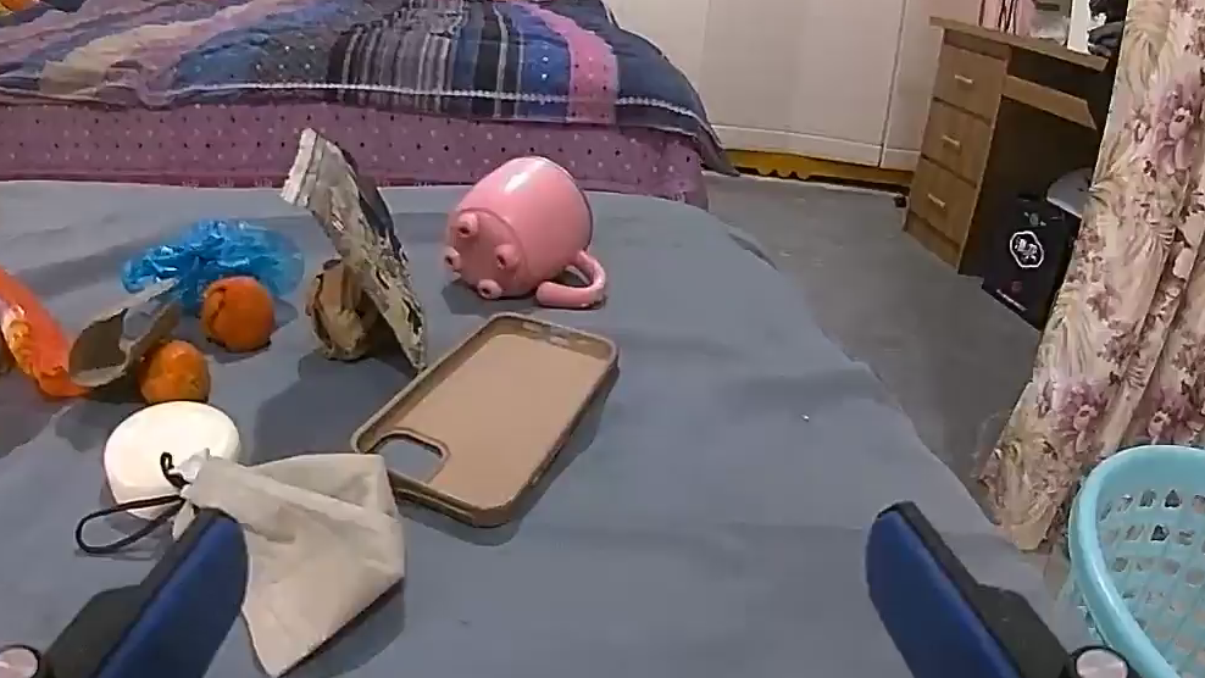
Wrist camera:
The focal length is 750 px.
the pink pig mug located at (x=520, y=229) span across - 90 mm
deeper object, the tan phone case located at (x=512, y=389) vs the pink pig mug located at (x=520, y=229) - The pink pig mug
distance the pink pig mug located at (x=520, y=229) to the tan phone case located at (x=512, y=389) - 114 mm
